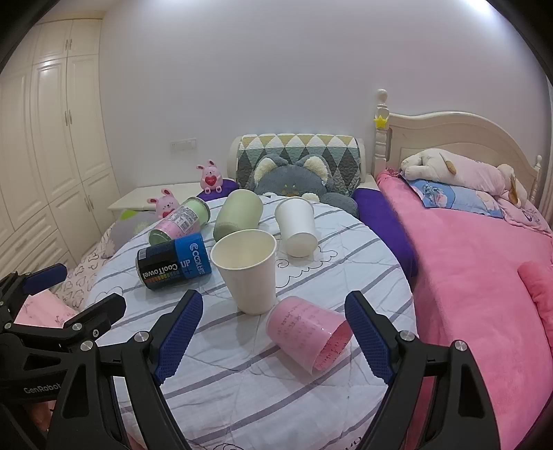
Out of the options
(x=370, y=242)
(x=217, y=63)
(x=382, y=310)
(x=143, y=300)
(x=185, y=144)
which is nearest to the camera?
(x=382, y=310)

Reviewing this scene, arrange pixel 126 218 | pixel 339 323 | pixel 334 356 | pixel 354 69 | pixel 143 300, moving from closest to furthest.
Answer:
pixel 339 323 < pixel 334 356 < pixel 143 300 < pixel 354 69 < pixel 126 218

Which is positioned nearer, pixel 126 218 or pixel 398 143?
pixel 398 143

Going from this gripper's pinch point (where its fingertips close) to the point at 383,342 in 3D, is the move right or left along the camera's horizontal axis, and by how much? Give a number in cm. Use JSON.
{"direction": "right", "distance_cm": 4.2}

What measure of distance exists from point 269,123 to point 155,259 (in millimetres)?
1133

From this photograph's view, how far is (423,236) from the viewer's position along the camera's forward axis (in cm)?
60.1

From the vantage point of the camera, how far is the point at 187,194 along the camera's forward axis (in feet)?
4.327

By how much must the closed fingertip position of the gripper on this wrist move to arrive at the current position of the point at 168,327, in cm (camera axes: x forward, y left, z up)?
(-5.2, 4.6, -0.2)

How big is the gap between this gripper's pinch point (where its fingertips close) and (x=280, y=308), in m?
0.075

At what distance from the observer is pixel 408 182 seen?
0.924 m

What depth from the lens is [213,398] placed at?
6.27 inches

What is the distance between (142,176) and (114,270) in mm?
1591

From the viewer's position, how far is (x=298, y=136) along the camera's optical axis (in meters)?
1.080

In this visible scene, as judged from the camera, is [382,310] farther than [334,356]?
Yes

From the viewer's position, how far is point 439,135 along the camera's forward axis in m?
0.868

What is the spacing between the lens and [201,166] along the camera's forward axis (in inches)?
38.16

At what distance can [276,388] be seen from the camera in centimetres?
17.0

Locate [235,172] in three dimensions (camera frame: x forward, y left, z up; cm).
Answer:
(113.5, 20.7, 35.5)

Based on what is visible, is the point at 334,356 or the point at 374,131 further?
the point at 374,131

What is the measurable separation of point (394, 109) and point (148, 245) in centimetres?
131.1

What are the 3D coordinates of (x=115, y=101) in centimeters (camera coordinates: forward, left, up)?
(116.6, 135.2, 116.1)

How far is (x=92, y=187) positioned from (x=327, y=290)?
6.842 feet

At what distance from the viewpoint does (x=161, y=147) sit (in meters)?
1.369

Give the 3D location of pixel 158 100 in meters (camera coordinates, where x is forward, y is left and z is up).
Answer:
(1.144, 0.823, 0.984)

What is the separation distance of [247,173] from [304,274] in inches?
35.68

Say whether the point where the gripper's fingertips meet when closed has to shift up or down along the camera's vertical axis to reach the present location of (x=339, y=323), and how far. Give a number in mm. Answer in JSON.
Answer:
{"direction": "down", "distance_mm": 37}

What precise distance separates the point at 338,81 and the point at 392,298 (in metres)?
1.159
